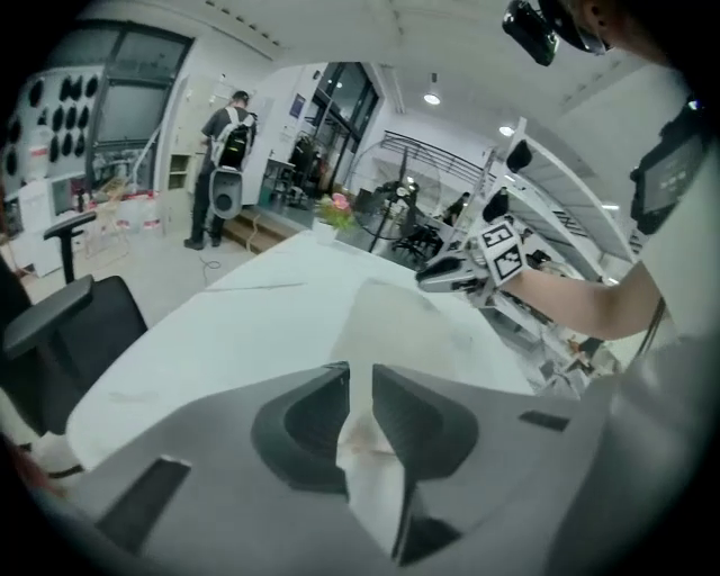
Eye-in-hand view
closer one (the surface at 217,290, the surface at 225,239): The surface at 217,290
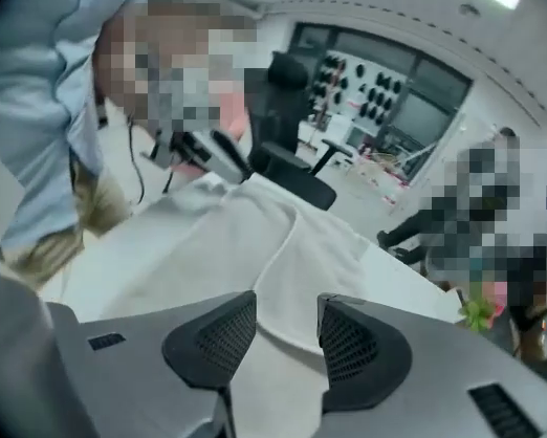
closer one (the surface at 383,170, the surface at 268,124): The surface at 268,124
